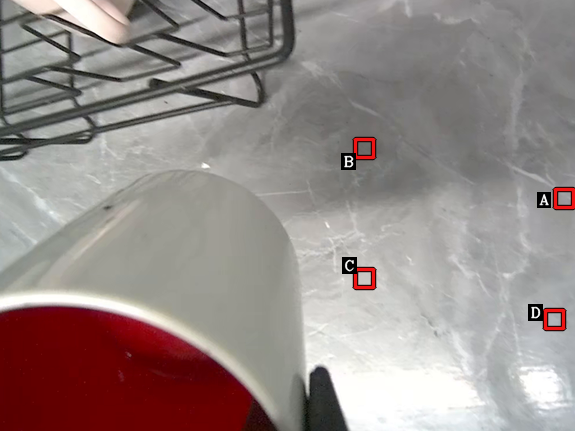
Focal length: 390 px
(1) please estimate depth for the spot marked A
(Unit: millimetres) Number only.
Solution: 219
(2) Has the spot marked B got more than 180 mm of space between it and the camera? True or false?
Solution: true
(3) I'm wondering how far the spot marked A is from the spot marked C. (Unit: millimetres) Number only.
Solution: 121
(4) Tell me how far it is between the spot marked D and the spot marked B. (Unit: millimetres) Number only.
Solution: 138
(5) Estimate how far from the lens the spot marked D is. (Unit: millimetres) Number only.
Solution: 223
